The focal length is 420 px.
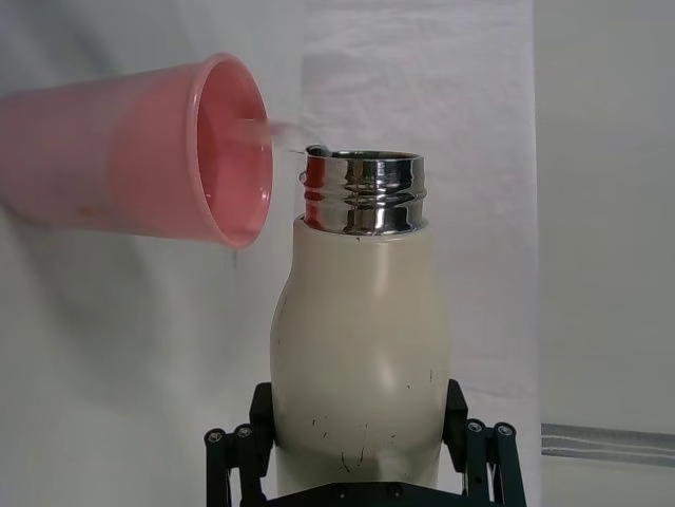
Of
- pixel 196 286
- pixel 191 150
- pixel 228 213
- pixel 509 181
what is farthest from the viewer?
pixel 509 181

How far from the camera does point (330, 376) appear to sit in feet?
0.450

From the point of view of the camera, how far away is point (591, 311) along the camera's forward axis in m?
0.738

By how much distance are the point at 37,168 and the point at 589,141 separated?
2.892 feet

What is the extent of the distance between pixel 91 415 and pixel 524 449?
48.1 cm

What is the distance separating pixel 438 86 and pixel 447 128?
63mm

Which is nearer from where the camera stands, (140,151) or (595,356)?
(140,151)

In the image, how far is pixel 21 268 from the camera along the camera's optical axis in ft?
0.516

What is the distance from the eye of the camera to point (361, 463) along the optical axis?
14.3cm

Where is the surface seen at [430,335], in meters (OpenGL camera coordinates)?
(0.030, -0.026, -0.142)

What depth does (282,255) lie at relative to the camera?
18.27 inches

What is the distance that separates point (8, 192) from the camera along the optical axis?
0.475 feet

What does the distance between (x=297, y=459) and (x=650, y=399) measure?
0.781 meters

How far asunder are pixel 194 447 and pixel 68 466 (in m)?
0.111

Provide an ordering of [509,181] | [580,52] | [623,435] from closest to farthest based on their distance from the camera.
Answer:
[509,181], [623,435], [580,52]

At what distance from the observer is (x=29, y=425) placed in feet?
0.527

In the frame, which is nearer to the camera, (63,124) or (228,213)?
(63,124)

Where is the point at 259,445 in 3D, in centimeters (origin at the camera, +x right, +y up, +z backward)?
(-2.9, -6.7, -14.9)

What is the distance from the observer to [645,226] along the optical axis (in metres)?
0.747

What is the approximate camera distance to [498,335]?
1.696ft

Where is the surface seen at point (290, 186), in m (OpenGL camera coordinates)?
(-0.061, 0.088, -0.496)

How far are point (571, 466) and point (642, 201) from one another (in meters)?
0.488

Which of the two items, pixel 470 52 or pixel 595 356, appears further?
pixel 595 356
